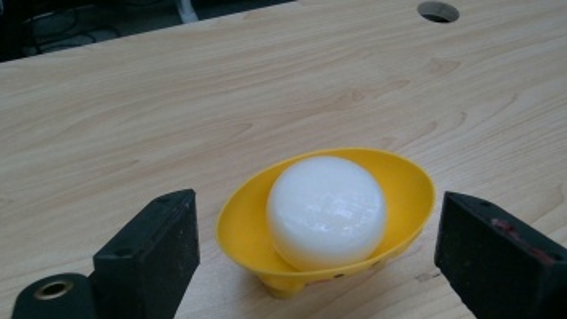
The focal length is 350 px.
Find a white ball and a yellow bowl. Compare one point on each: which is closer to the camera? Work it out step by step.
White ball: pixel (327, 210), depth: about 18.0 cm
Yellow bowl: pixel (406, 193), depth: about 21.4 cm
Depths: 18.0 < 21.4
Closer: white ball
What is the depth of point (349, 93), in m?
0.328
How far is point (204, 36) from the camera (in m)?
0.373
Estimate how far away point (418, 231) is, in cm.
18.4
